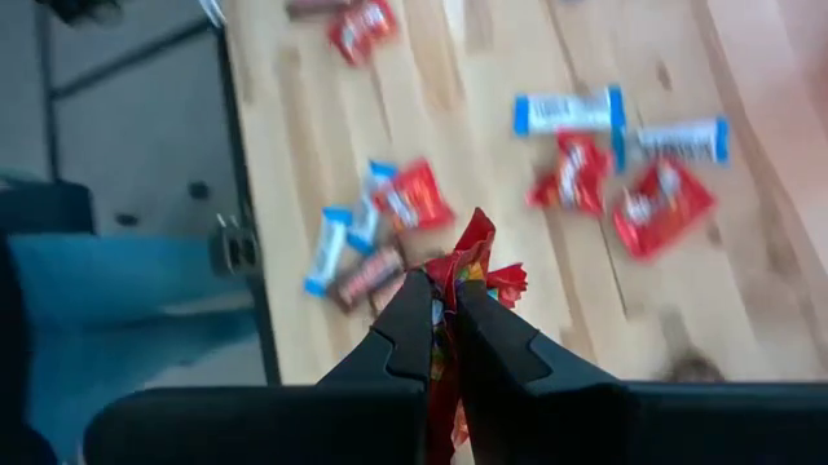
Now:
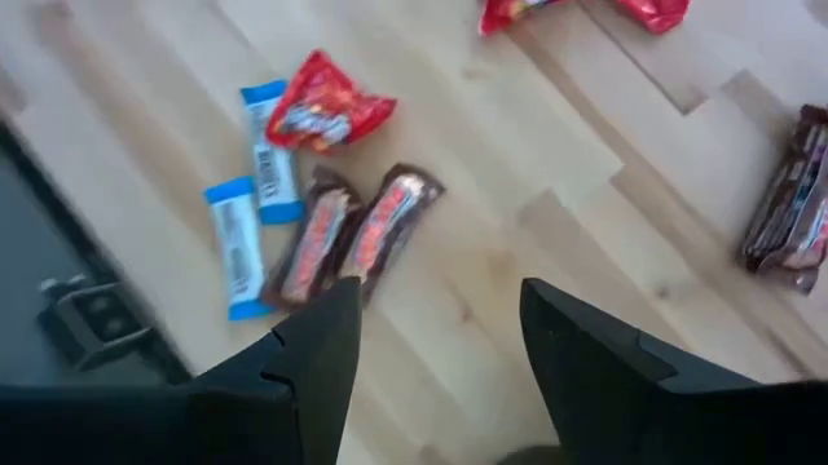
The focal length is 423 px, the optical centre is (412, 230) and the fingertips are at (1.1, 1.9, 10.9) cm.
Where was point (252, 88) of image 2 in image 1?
[376, 162]
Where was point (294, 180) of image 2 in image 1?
[375, 229]
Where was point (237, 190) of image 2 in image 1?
[341, 217]
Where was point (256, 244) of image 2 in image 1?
[337, 253]
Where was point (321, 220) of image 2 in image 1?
[378, 261]
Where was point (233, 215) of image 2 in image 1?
[333, 229]
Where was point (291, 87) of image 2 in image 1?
[399, 175]
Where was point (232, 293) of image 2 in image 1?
[311, 273]
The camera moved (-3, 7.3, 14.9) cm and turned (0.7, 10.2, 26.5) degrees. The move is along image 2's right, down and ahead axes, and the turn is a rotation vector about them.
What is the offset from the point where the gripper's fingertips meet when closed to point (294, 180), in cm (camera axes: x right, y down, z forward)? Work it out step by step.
In image 1: (375, 229)
Lens distortion: small
Without the rotation = (375, 229) rotated by (-0.7, -10.2, -26.5) degrees = (305, 269)
Parallax in y = 269 − 180 = 89 px
Pixels from centre = 269 − 230 = 39 px
Depth = (focal length × move down − pixels from centre × move ahead) / parallax = (423 × 7.3 − 39 × 14.9) / 89 = (3087.9 − 581.1) / 89 = 2506.8 / 89 = 28.2 cm
Right of the camera = (x − centre x) × depth / focal length = (294 − 412) × 28.2 / 423 = -7.9 cm
Down from the camera = (y − centre y) × depth / focal length = (180 − 230) × 28.2 / 423 = -3.3 cm
From the fingertips = (right, down, depth) − fingertips = (-7.9, -3.3, 28.2) − (1.1, 1.9, 10.9) = (-9.0, -5.2, 17.3) cm
Would the fingertips close on that exact spot? no
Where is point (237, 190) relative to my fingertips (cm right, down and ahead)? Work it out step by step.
In image 1: (341, 217)
Lens distortion: small
Without the rotation = (341, 217) rotated by (-0.7, -10.2, -26.5) degrees = (266, 274)
Parallax in y = 274 − 190 = 84 px
Pixels from centre = 274 − 230 = 44 px
Depth = (focal length × move down − pixels from centre × move ahead) / parallax = (423 × 7.3 − 44 × 14.9) / 84 = (3087.9 − 655.6) / 84 = 2432.3 / 84 = 29.0 cm
Right of the camera = (x − centre x) × depth / focal length = (237 − 412) × 29.0 / 423 = -12.0 cm
Down from the camera = (y − centre y) × depth / focal length = (190 − 230) × 29.0 / 423 = -2.7 cm
From the fingertips = (right, down, depth) − fingertips = (-12.0, -2.7, 29.0) − (1.1, 1.9, 10.9) = (-13.1, -4.6, 18.1) cm
Would the fingertips close on that exact spot? no
